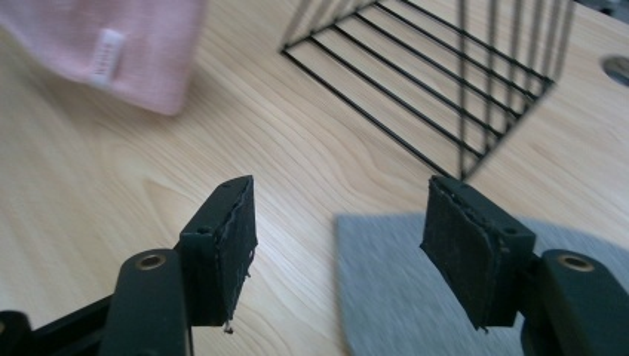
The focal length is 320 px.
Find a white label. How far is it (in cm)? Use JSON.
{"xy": [107, 51], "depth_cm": 20.5}
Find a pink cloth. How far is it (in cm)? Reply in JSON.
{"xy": [60, 27], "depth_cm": 19.6}
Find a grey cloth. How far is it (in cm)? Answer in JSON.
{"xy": [402, 313], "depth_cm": 17.5}
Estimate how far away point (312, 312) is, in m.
0.178
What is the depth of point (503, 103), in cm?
27.3
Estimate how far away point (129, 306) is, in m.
0.055
